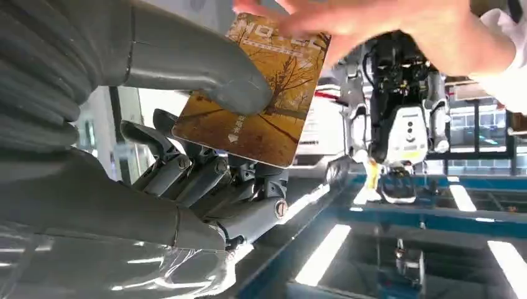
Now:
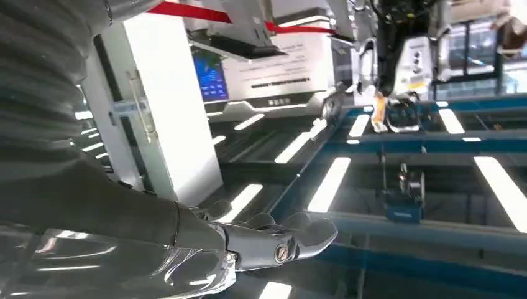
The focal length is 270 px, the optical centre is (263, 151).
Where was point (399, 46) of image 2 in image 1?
[392, 114]
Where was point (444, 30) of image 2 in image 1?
[438, 102]
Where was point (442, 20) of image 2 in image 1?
[436, 93]
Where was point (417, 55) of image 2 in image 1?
[410, 124]
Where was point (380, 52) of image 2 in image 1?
[373, 118]
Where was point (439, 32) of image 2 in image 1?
[434, 104]
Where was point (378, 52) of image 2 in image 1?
[371, 118]
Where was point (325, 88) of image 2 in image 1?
[334, 153]
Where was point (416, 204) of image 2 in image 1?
[413, 288]
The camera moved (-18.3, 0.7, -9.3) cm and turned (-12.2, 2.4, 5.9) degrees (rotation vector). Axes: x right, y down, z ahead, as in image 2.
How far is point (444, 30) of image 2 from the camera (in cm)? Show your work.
Same point in image 1: (438, 102)
Lens distortion: small
Corrected for the turn = (438, 102) rotated by (12.2, -2.4, -5.9) degrees = (425, 23)
Disparity in x = 425 - 444 = -19 px
Pixels from centre = 425 - 263 = 162 px
Depth = (focal length · move right - pixels from centre · move ahead) / disparity = (270 · (-18.3) - 162 · (-9.3)) / (-19) = (-4941 - (-1506.6)) / (-19) = -3434.4 / (-19) = 180.8 cm
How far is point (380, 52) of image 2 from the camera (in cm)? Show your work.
Same point in image 1: (373, 118)
Lens distortion: small
Corrected for the turn = (373, 118) rotated by (12.2, -2.4, -5.9) degrees = (358, 47)
Disparity in x = 358 - 380 = -22 px
Pixels from centre = 358 - 263 = 95 px
Depth = (focal length · move right - pixels from centre · move ahead) / disparity = (270 · (-18.3) - 95 · (-9.3)) / (-22) = (-4941 - (-883.5)) / (-22) = -4057.5 / (-22) = 184.4 cm
